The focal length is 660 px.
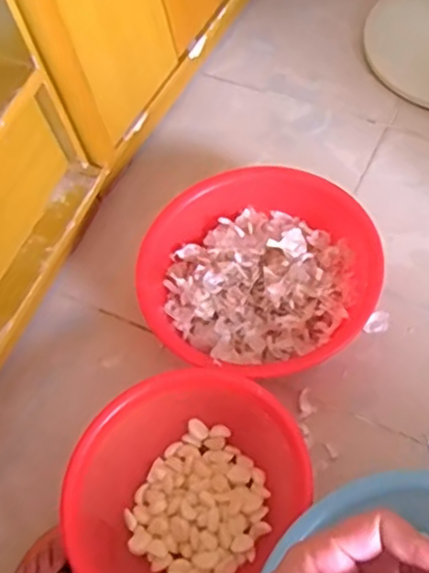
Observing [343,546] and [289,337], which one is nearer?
[343,546]

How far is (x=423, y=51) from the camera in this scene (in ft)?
3.64

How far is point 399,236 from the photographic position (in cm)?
95.8

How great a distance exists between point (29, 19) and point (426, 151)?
628 mm

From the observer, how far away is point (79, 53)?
33.16 inches

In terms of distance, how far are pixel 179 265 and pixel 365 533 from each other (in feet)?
2.09

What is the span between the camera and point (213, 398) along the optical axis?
816 millimetres

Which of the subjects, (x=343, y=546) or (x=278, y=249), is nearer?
(x=343, y=546)

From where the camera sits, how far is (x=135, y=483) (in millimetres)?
814

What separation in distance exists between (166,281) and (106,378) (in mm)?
152

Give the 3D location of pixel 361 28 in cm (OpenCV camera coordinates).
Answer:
(27.1, -47.6, 116.9)

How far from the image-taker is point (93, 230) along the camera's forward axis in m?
1.06

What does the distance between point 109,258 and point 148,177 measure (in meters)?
0.17

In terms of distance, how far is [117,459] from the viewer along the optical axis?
792 mm

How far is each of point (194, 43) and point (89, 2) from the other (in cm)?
28.5

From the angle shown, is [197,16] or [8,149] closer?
[8,149]

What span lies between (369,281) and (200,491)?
0.33 m

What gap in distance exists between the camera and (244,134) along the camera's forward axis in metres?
1.10

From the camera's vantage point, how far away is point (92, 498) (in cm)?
77.7

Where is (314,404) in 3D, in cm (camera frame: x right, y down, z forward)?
(13.1, 15.2, 84.9)

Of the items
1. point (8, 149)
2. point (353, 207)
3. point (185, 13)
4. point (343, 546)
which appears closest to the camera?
point (343, 546)

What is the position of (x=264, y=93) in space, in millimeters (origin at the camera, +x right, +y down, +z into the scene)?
(90, -344, 1151)

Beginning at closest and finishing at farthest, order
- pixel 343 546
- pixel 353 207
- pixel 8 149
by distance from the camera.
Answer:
pixel 343 546 → pixel 8 149 → pixel 353 207
